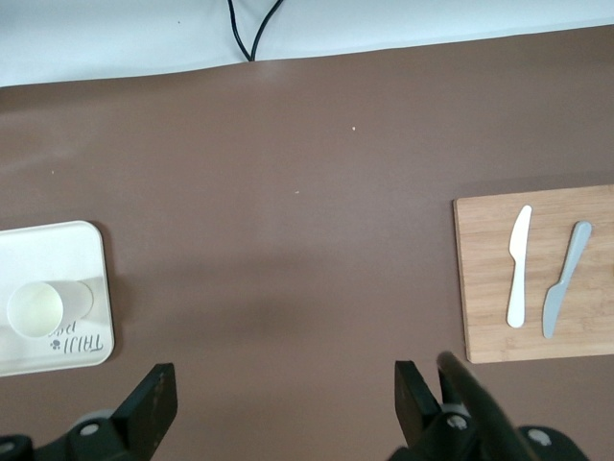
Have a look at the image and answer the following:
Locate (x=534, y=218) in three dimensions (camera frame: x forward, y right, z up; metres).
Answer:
(0.526, 0.322, 0.019)

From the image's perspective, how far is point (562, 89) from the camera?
53.8 cm

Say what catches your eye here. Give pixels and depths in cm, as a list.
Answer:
- tray (91, 279): 56.2 cm

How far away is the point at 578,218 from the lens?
523mm

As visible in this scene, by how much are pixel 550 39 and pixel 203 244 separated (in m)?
0.595

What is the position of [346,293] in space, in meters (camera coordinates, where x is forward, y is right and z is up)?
(0.549, 0.055, -0.091)

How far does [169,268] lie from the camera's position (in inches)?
22.12

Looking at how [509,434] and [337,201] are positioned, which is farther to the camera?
[337,201]

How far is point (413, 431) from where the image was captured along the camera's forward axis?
119 mm

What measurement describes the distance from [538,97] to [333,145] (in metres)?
0.309

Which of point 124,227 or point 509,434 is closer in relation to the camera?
point 509,434

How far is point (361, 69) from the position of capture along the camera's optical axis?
0.553 meters

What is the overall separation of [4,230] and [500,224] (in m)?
0.750

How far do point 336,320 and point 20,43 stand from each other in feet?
2.138

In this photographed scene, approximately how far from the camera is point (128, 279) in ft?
1.853

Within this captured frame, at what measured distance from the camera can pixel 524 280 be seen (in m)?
0.525

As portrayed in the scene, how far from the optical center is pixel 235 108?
0.561 meters
